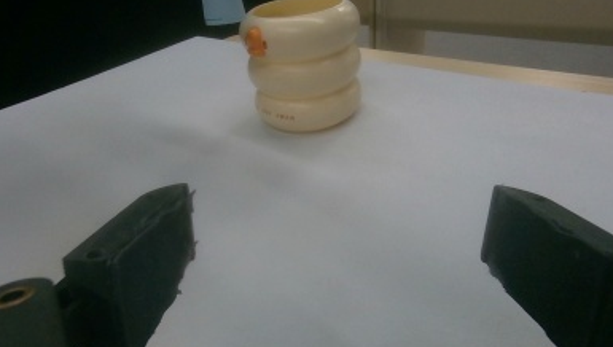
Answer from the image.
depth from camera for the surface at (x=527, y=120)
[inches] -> around 11.8in
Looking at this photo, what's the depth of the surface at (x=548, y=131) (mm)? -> around 284mm
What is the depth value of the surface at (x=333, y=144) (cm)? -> around 30.1cm
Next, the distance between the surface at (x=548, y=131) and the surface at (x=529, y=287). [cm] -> around 26.2cm
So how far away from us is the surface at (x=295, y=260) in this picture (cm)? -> around 20.5cm
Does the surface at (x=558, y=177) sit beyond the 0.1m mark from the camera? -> yes
